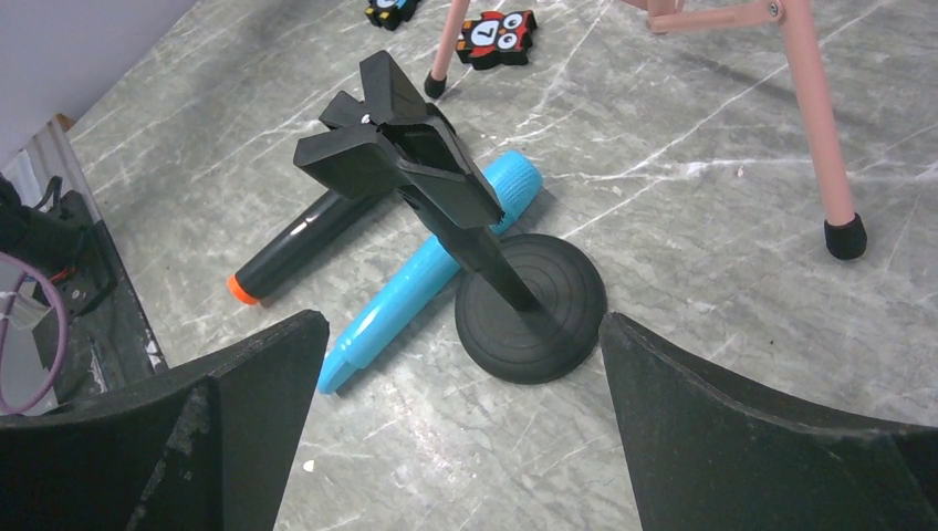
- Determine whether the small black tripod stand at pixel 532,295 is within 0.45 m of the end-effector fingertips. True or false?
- true
